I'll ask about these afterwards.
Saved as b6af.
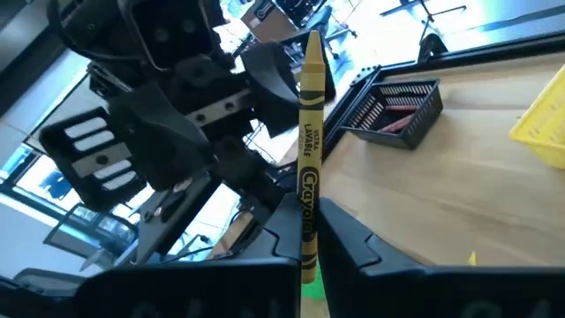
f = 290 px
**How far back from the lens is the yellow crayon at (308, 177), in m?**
0.095 m

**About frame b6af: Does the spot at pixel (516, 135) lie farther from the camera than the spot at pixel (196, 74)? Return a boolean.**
true

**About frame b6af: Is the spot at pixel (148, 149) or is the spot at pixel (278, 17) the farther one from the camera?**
the spot at pixel (278, 17)

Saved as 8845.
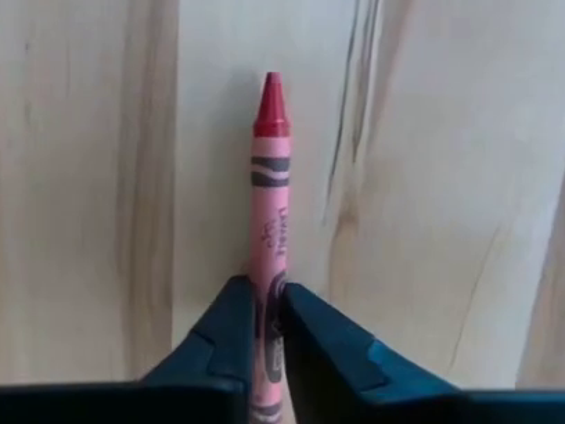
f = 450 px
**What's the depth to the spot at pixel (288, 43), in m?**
0.096 m

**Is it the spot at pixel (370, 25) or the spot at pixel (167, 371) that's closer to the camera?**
the spot at pixel (167, 371)

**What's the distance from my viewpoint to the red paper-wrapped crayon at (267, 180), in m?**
0.092 m

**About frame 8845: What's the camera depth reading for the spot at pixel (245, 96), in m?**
0.098 m

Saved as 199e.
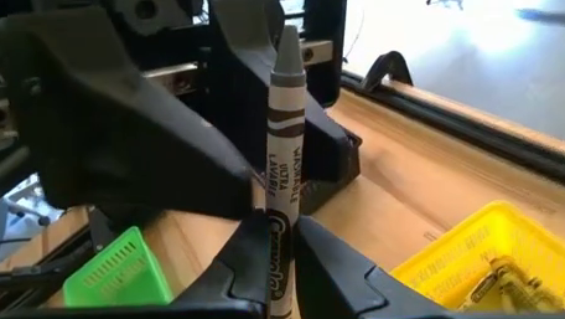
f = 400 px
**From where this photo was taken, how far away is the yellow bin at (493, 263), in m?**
0.329 m

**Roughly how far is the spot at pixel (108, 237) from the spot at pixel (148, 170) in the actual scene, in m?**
0.521 m

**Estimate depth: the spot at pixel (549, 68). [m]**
1.652 m

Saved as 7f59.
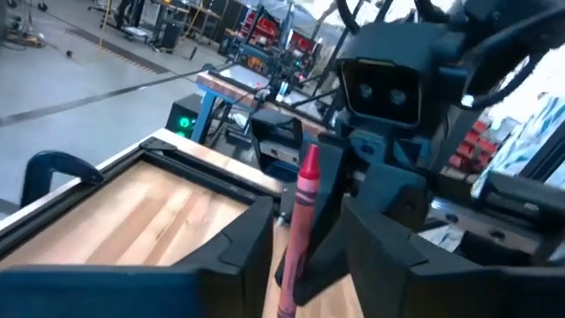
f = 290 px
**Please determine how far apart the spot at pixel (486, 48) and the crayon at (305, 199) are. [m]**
0.133 m

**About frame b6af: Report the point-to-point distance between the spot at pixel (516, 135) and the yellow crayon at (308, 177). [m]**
0.292 m

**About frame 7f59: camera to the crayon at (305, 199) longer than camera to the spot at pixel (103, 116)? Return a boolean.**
false

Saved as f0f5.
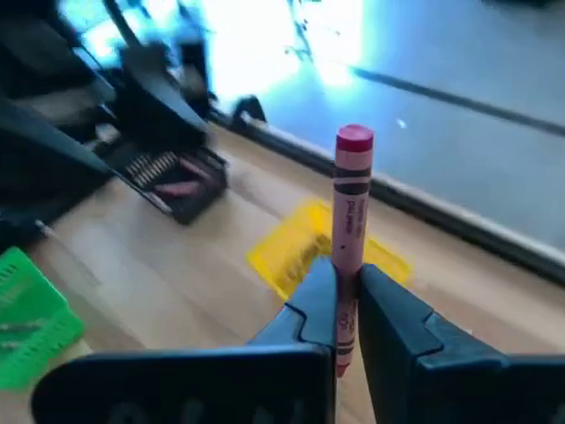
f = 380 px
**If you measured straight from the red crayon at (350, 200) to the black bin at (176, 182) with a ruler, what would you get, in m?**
0.562 m

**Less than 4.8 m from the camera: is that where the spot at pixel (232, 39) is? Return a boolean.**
true

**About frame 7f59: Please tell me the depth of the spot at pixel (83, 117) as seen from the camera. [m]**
2.362 m

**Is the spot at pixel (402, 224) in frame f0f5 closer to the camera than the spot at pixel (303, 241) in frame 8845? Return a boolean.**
false

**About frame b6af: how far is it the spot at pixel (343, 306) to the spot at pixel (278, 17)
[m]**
2.384 m

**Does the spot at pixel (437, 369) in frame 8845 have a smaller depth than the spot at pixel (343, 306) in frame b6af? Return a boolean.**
false

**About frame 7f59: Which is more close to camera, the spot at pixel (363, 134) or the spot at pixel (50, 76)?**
the spot at pixel (363, 134)

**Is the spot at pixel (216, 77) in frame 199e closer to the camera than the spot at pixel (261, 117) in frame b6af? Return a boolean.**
true

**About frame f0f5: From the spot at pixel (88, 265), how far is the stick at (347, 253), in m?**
0.545 m

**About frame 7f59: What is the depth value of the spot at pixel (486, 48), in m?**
0.153 m

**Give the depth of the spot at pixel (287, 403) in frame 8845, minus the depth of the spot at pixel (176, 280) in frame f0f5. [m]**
-0.392 m

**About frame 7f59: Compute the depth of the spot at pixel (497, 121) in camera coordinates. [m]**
3.774 m

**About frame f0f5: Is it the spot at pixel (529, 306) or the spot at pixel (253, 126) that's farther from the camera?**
the spot at pixel (253, 126)

